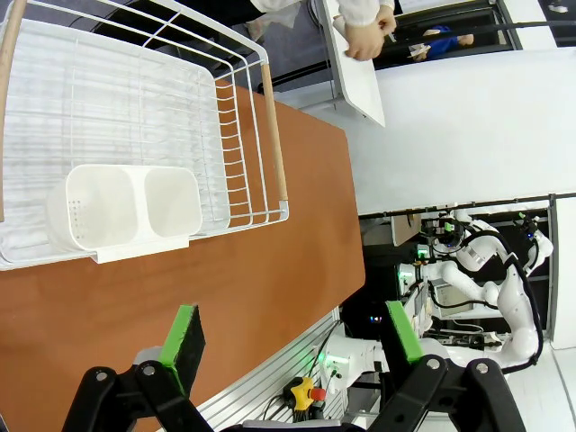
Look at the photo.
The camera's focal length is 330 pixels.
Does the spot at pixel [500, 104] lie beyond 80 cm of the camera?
Yes

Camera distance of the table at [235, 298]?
59.2 cm

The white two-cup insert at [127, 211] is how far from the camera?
29.0 cm

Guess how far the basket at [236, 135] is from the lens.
61.9 cm

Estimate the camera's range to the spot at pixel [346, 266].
106.0 cm

